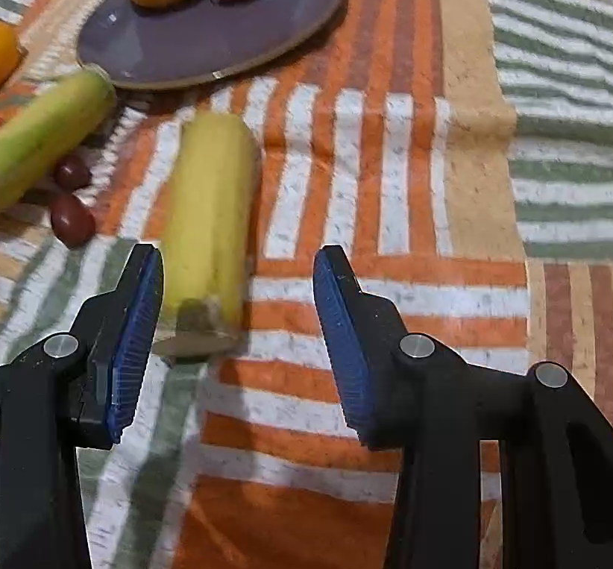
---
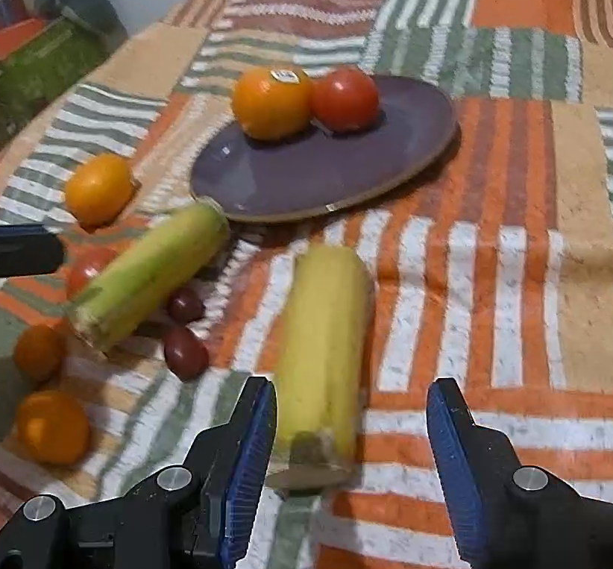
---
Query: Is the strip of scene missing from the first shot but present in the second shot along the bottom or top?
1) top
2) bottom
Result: 1
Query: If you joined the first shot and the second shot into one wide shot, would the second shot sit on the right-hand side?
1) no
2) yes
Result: 1
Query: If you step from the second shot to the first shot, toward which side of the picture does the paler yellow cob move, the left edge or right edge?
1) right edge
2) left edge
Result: 2
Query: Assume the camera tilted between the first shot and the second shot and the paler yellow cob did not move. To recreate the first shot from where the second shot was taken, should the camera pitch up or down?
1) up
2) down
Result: 2
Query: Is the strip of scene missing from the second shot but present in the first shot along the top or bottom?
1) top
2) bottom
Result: 2
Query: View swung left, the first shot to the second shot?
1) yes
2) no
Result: 1
